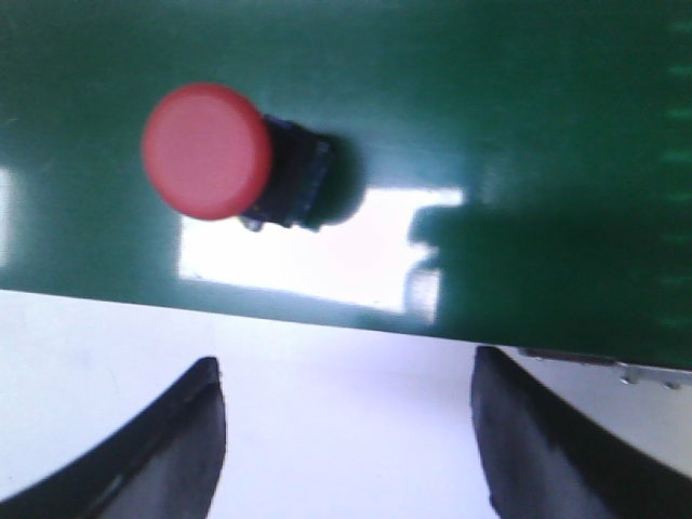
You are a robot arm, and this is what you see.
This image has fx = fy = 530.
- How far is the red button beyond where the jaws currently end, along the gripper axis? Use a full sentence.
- The along-axis distance from the fingertips to the red button works out to 56 millimetres.
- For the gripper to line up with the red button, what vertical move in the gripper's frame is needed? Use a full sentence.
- In the gripper's frame, the red button sits relative to its pointing line, up or down, at 45 millimetres up.
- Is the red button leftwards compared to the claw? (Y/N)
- Y
